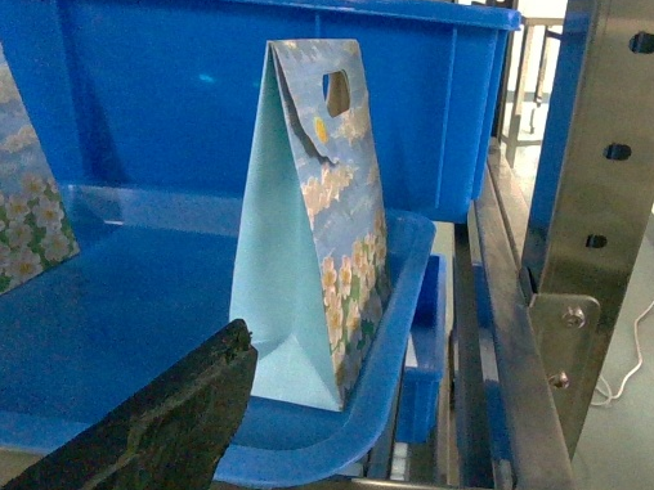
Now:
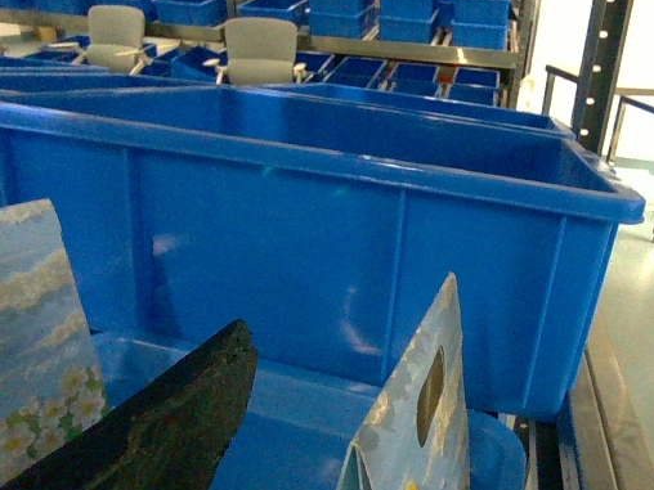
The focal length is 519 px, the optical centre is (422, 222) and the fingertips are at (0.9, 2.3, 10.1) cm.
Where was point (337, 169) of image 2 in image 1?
out of view
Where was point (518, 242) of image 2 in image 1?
[419, 57]
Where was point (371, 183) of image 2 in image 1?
[290, 9]
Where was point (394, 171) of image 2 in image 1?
out of view
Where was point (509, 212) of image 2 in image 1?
[410, 31]
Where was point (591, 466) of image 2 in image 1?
[490, 235]
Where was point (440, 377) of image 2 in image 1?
[347, 97]
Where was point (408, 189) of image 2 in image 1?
[322, 13]
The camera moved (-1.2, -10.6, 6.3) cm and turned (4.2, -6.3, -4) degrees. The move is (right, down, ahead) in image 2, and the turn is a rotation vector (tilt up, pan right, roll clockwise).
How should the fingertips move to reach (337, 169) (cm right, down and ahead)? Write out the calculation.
Same point in image 1: out of view, so can't triangulate
Depth ≈ 31.9 cm
Right of the camera = (x − centre x) × depth ÷ focal length = (337 − 422) × 31.9 ÷ 519 = -5.2 cm
Down from the camera = (y − centre y) × depth ÷ focal length = (169 − 222) × 31.9 ÷ 519 = -3.3 cm
Offset = (right, down, depth) − fingertips = (-5.2, -3.3, 31.9) − (0.9, 2.3, 10.1) = (-6.1, -5.6, 21.8) cm
If I closed now, would that point be between the fingertips? no
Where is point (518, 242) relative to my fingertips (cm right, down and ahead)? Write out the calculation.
Same point in image 1: (419, 57)
Lens distortion: small
Without the rotation = (419, 57) rotated by (-4.2, 6.3, 4) degrees = (486, 99)
Shift in y = 99 − 242 = -143 px
Pixels from centre = 99 − 222 = -123 px
Depth = (focal length × move down − pixels from centre × move ahead) ÷ shift = (519 × (-10.6) − (-123) × 6.3) ÷ (-143) = (-5501.4 − (-774.9)) ÷ (-143) = -4726.5 ÷ (-143) = 33.1 cm
Right of the camera = (x − centre x) × depth ÷ focal length = (518 − 422) × 33.1 ÷ 519 = 6.1 cm
Down from the camera = (y − centre y) × depth ÷ focal length = (242 − 222) × 33.1 ÷ 519 = 1.3 cm
Offset = (right, down, depth) − fingertips = (6.1, 1.3, 33.1) − (0.9, 2.3, 10.1) = (5.2, -1.0, 23.0) cm
If I closed now, would that point be between the fingertips? no
